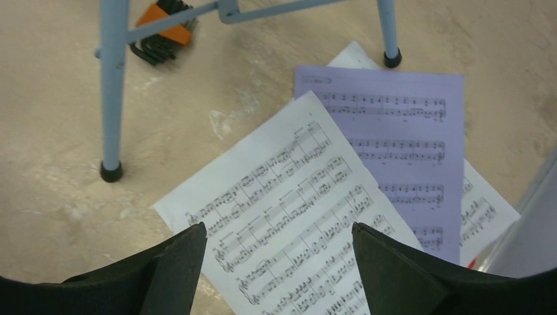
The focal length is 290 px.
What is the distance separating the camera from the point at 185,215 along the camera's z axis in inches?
11.64

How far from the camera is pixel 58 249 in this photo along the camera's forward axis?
276 mm

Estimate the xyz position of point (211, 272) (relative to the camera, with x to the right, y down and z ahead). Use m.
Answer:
(-0.075, 0.116, 0.297)

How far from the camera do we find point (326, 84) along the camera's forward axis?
0.32 meters

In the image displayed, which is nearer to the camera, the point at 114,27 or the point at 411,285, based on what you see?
the point at 411,285

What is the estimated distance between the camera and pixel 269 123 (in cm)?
31.3

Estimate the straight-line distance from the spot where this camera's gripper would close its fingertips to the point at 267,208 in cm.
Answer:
16.5

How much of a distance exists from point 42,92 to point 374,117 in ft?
1.15

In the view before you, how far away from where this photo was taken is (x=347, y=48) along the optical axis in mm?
333

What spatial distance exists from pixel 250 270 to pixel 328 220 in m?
0.10

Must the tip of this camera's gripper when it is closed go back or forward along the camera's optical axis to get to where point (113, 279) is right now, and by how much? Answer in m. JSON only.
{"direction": "back", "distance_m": 0.075}

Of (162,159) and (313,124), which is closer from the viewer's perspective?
(162,159)

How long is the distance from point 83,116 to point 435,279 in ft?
1.08

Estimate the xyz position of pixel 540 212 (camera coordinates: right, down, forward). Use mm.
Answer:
(352, 71, 386)

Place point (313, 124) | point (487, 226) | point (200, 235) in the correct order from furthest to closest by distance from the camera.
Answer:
point (487, 226) → point (313, 124) → point (200, 235)

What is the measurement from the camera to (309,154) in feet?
1.05

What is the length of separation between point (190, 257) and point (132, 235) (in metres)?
0.21

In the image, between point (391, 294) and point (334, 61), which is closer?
point (391, 294)

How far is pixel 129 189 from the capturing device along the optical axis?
0.946ft

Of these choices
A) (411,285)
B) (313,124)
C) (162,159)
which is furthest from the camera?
(313,124)

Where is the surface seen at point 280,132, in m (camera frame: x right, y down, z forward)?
(-0.003, -0.031, 0.315)

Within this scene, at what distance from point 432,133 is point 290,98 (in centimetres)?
17.9

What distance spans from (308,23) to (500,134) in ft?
0.94

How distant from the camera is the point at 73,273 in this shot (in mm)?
278

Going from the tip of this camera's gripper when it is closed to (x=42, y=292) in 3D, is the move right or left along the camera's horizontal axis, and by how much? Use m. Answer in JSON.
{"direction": "left", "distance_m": 0.037}

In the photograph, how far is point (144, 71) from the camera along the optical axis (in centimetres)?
29.4

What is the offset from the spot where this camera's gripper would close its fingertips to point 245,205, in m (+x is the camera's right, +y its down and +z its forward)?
(-0.039, 0.011, 0.158)
